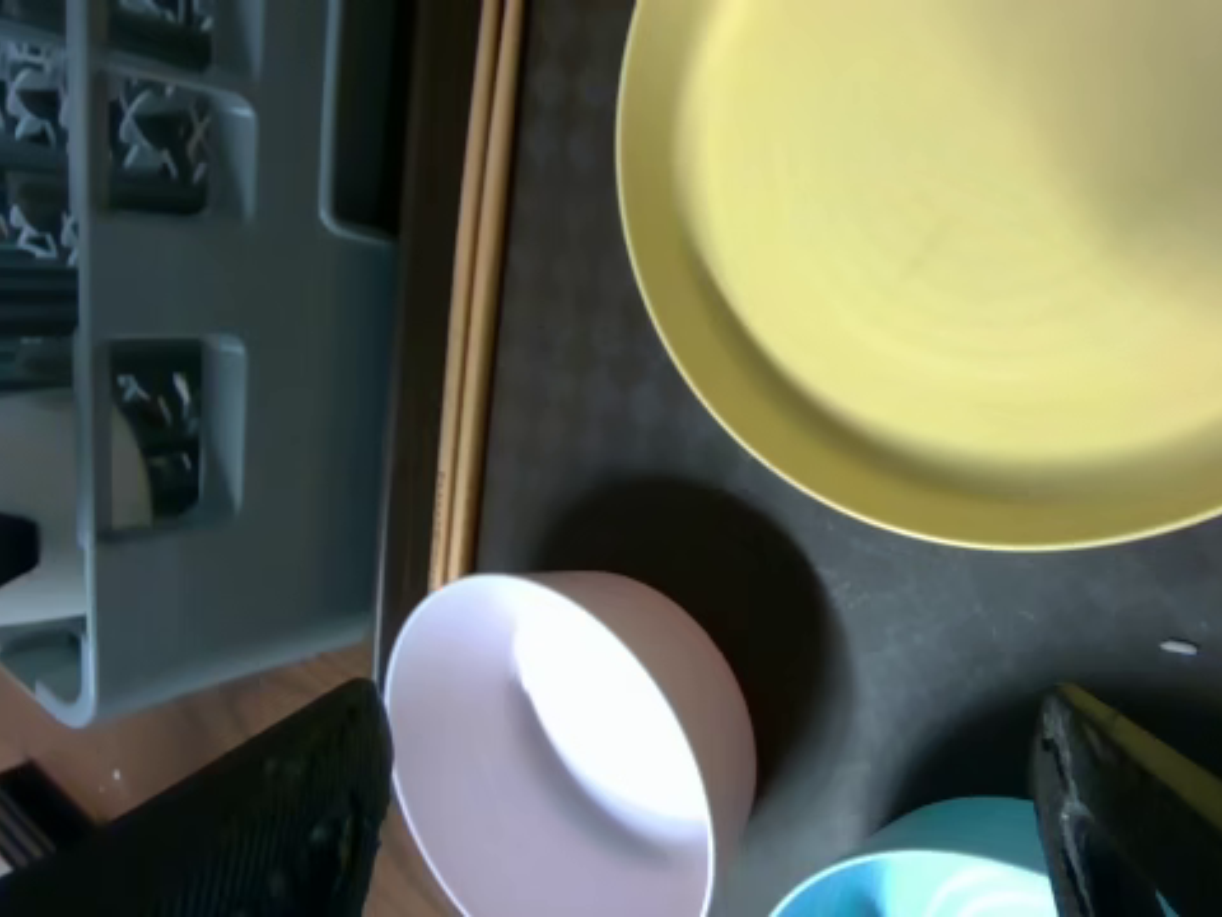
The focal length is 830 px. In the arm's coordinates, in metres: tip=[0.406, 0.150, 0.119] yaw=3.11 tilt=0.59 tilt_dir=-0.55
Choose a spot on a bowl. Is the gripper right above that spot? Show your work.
Bowl: at (563, 696)
Where the gripper would land: (940, 553)
Error right in the picture ≈ -0.126 m
Error up in the picture ≈ -0.072 m
Picture right, in the arm's axes = (cos(yaw), sin(yaw)) = (cos(3.11), sin(3.11)) = (-1.000, 0.032)
Picture up, in the arm's axes = (-sin(yaw), cos(yaw)) = (-0.032, -1.000)
Move = error right · picture right + error up · picture up = -0.126 · (-1.000, 0.032) + (-0.072) · (-0.032, -1.000) = (0.128, 0.068) m
Target = tip + move = (0.406, 0.150) + (0.128, 0.068) = (0.534, 0.218) m
Length of the move = √(0.128² + 0.068²) = 0.145 m
Lined up (within 0.02 m)? 0.145 ≥ 0.02, so no
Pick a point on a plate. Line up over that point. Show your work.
Plate: at (1073, 250)
Where the gripper would land: (940, 553)
Error right in the picture ≈ 0.022 m
Error up in the picture ≈ 0.067 m
Picture right, in the arm's axes = (cos(yaw), sin(yaw)) = (cos(3.11), sin(3.11)) = (-1.000, 0.032)
Picture up, in the arm's axes = (-sin(yaw), cos(yaw)) = (-0.032, -1.000)
Move = error right · picture right + error up · picture up = 0.022 · (-1.000, 0.032) + 0.067 · (-0.032, -1.000) = (-0.024, -0.066) m
Target = tip + move = (0.406, 0.150) + (-0.024, -0.066) = (0.382, 0.084) m
Length of the move = √((-0.024)² + (-0.066)²) = 0.070 m
Lined up before moving (within 0.02 m)? 0.070 ≥ 0.02, so no
